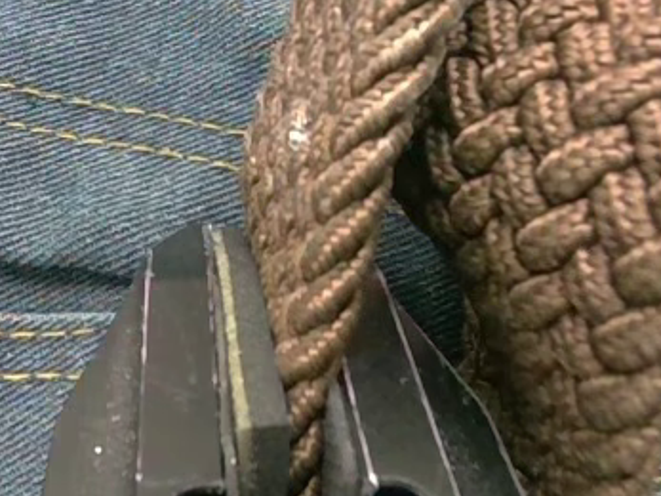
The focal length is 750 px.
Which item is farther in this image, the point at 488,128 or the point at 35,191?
the point at 35,191

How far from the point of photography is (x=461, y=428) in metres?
0.07

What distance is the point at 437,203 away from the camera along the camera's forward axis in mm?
73

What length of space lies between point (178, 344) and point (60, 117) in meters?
0.06

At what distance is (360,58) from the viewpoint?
6.3cm

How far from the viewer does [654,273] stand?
60 mm

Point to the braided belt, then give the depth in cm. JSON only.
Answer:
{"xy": [383, 27], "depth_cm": 6.2}

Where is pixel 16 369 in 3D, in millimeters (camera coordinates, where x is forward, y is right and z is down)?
(94, -41, 16)

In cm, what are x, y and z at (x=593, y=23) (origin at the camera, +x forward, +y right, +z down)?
(6.6, 2.2, -1.9)

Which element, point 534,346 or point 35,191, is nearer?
point 534,346

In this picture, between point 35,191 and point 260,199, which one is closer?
point 260,199

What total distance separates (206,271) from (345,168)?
2.1cm

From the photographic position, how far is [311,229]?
6.4 centimetres

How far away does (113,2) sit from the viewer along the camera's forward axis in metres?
0.11

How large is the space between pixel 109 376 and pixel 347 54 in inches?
1.39

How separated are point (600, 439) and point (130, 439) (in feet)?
0.13

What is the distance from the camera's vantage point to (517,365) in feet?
0.23

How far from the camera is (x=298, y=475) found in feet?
0.21
